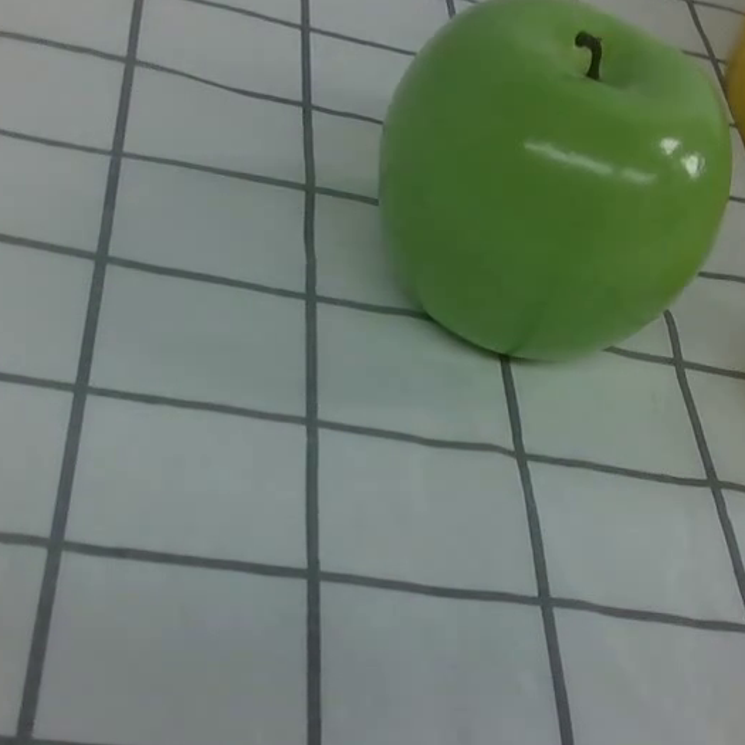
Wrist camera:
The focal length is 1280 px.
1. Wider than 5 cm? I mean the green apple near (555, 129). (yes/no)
yes
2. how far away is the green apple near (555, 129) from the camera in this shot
Roughly 26.2 cm from the viewpoint.
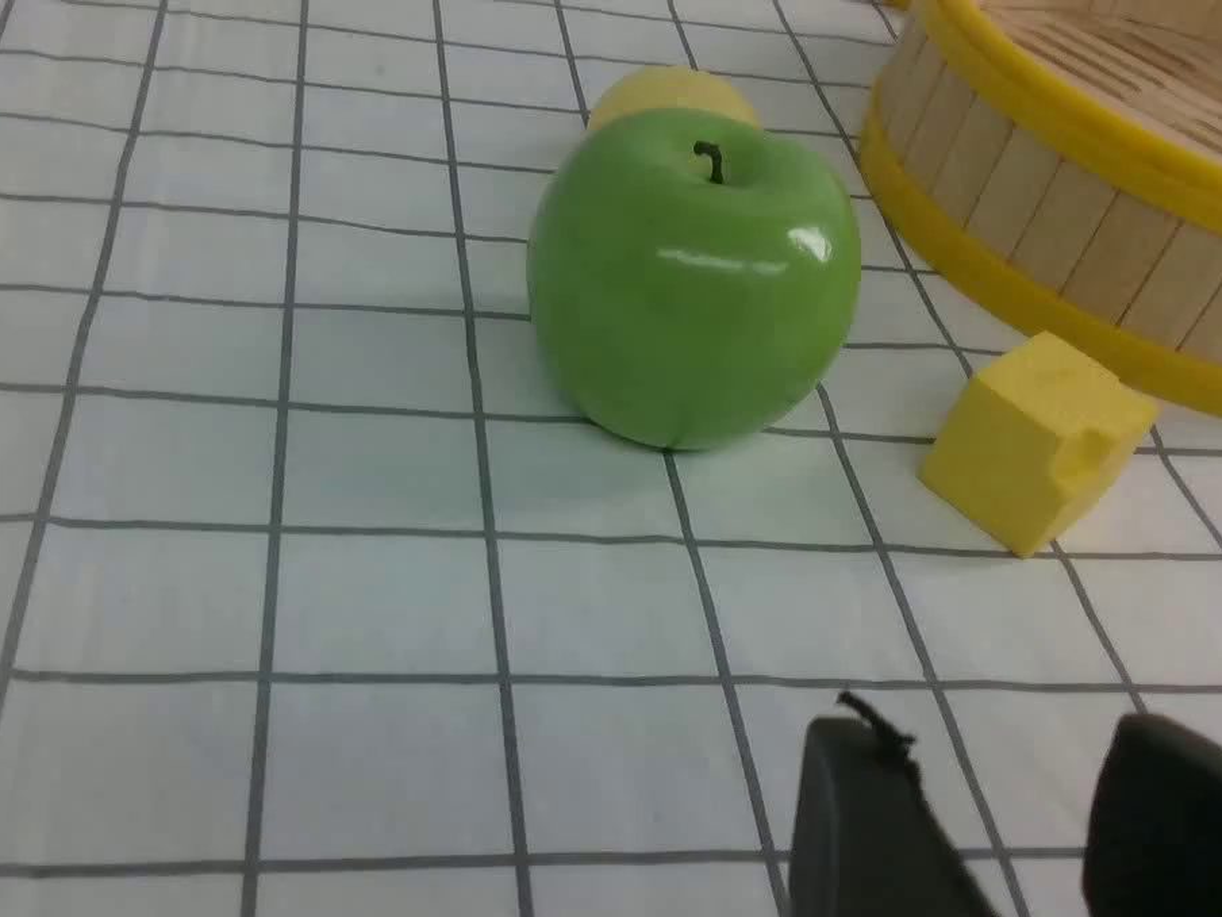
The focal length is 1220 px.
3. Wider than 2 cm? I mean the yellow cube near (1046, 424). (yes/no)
yes
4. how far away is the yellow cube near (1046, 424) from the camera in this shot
Roughly 28.2 cm from the viewpoint.
